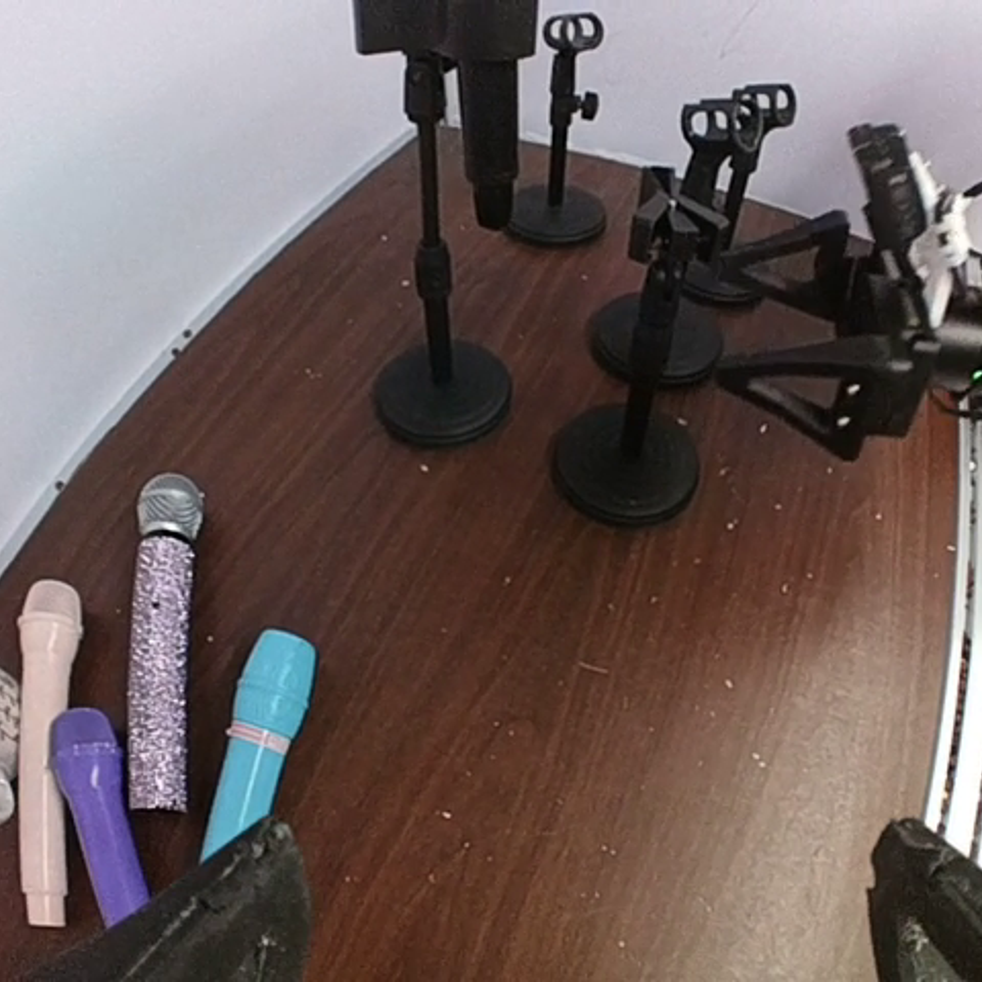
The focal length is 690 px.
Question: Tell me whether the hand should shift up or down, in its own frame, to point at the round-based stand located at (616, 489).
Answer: down

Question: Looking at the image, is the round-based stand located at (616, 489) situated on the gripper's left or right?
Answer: right

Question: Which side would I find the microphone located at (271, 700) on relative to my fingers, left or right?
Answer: left

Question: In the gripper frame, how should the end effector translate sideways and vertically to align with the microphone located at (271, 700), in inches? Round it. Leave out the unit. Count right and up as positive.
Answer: (-7, -6)

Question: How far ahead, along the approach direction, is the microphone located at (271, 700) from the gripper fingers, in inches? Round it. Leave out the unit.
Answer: 9

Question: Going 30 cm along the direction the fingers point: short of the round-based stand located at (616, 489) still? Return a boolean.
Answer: True

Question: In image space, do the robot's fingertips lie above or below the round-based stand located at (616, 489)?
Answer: Below

